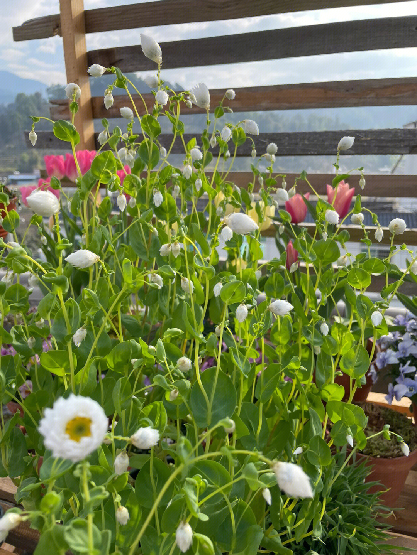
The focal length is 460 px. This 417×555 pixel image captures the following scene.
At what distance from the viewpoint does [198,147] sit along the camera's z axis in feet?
2.36

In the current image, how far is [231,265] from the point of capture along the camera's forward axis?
70cm

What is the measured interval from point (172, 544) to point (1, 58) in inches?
135

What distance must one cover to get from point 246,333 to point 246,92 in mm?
1237

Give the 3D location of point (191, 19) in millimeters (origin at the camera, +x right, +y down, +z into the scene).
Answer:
(-55, -836, 1502)

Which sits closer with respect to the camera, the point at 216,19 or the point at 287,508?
the point at 287,508

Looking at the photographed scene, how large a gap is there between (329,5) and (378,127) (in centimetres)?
37

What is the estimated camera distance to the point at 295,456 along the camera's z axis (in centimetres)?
48

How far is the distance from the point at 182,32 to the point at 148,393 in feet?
4.51

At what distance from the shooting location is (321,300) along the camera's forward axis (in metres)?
0.52

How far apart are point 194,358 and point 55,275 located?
20 centimetres

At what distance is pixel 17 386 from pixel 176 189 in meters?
0.37

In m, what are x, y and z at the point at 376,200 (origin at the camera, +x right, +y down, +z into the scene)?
(0.53, -0.24, 1.47)

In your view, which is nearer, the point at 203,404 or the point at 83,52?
the point at 203,404

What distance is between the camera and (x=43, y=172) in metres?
1.94

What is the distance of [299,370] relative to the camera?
480 millimetres

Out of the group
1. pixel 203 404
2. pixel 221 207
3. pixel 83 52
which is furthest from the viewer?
pixel 83 52

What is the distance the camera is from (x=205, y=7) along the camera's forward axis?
4.83 feet

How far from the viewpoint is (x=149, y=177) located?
1.93 ft

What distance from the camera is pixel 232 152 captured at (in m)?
1.62

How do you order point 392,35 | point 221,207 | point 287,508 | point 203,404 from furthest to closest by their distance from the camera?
point 392,35 > point 221,207 > point 287,508 > point 203,404

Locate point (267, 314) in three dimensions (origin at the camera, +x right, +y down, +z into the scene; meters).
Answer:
(0.06, 0.04, 0.45)
